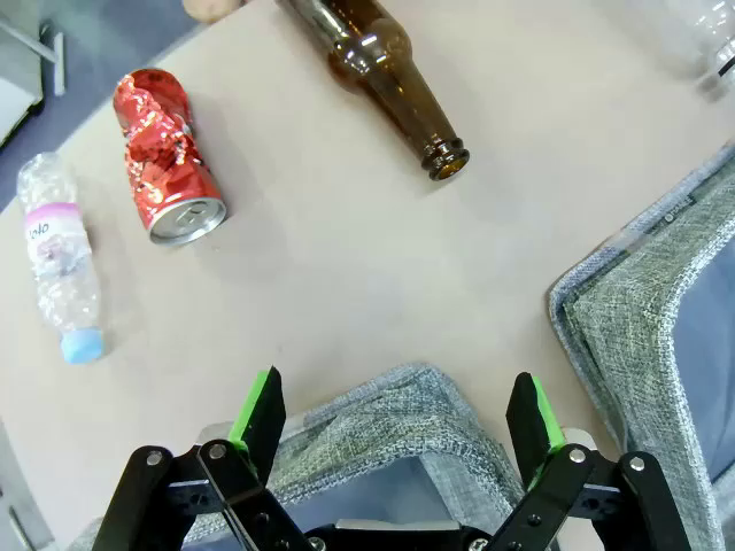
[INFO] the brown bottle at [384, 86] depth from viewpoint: 22 cm
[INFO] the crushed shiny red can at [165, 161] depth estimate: 23 cm
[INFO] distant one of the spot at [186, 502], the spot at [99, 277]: the spot at [99, 277]
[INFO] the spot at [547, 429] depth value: 10 cm
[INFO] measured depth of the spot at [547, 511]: 7 cm
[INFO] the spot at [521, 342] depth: 23 cm
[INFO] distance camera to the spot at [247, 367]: 25 cm
